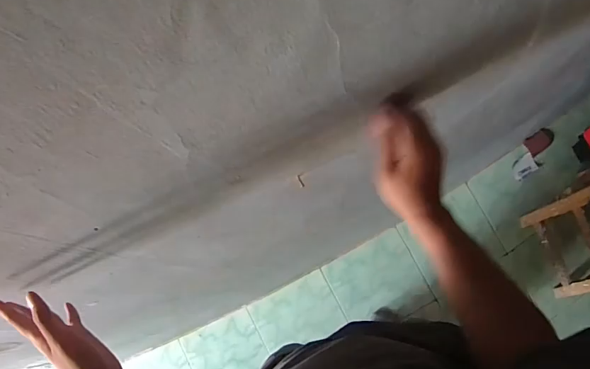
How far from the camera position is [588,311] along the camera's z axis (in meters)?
1.189

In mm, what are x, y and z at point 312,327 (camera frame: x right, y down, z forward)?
(66, 484, 1425)

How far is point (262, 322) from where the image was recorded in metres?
1.454

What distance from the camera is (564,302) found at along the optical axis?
4.038ft

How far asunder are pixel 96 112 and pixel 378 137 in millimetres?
320

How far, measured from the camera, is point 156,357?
151.1cm

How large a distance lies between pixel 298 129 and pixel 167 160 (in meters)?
0.139

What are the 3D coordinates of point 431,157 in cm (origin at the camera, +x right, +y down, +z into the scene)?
(15.5, -2.9, 47.7)

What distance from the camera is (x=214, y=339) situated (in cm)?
148.2

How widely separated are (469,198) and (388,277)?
0.384 metres

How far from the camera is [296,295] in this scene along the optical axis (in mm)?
1480

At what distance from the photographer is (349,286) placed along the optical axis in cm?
144.9

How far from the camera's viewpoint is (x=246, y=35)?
0.268 metres

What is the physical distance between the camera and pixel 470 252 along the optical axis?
443mm

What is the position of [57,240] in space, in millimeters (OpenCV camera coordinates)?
(-233, 57, 382)
